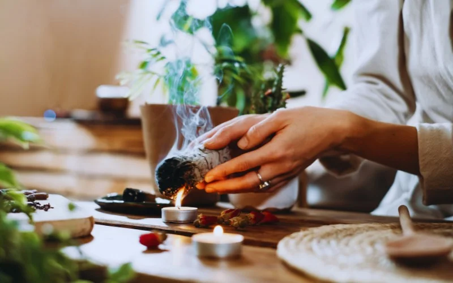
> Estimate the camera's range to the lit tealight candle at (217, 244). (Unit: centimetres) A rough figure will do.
approx. 60 cm
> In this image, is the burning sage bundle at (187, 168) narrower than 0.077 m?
yes
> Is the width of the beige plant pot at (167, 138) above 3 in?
yes
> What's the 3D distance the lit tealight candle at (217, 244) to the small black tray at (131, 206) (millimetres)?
approx. 246 mm
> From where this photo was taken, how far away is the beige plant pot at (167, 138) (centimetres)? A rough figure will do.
approx. 91 cm
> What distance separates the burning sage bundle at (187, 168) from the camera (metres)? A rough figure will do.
approx. 0.75 m
